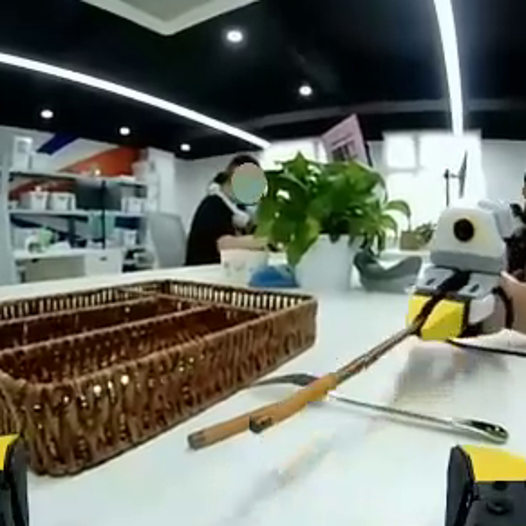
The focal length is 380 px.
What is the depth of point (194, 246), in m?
1.789
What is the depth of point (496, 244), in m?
0.301
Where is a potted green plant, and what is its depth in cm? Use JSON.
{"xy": [322, 210], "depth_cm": 77.4}
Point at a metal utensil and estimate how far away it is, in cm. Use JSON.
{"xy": [487, 431], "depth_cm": 18.6}
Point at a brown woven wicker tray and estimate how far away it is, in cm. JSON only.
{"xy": [94, 349], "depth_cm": 27.4}
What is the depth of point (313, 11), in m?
2.484
